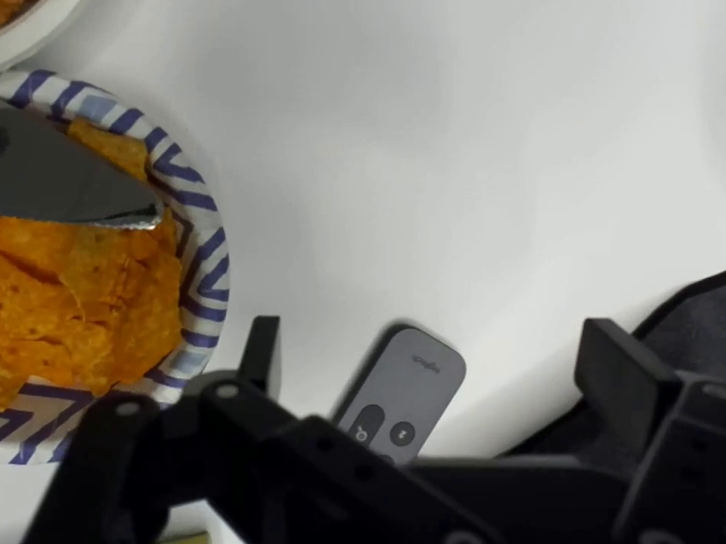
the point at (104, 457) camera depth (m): 0.091
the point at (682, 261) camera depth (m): 0.322
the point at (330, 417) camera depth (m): 0.278
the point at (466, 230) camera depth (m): 0.283
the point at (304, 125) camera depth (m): 0.253
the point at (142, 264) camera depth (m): 0.228
